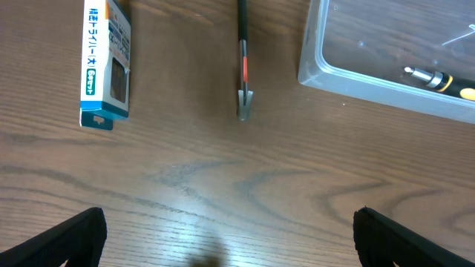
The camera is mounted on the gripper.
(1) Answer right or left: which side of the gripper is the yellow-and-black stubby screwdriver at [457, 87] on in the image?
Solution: right
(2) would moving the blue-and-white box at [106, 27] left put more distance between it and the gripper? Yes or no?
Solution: yes
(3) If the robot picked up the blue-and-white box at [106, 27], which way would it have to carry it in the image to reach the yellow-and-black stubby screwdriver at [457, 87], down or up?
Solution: down
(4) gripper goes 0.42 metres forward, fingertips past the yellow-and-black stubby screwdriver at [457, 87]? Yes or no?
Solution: yes
